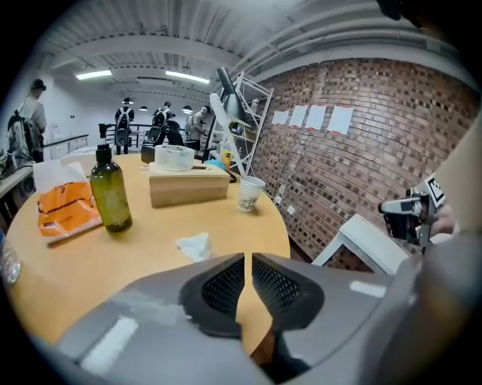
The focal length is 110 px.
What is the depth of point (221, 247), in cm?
21.4
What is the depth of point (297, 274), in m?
0.063
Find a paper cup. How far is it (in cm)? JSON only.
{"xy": [249, 193], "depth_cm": 32.2}
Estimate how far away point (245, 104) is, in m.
1.512
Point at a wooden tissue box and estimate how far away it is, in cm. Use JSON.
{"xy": [188, 185], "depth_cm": 28.7}
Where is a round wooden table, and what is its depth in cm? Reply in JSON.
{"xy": [150, 256], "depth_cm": 14.4}
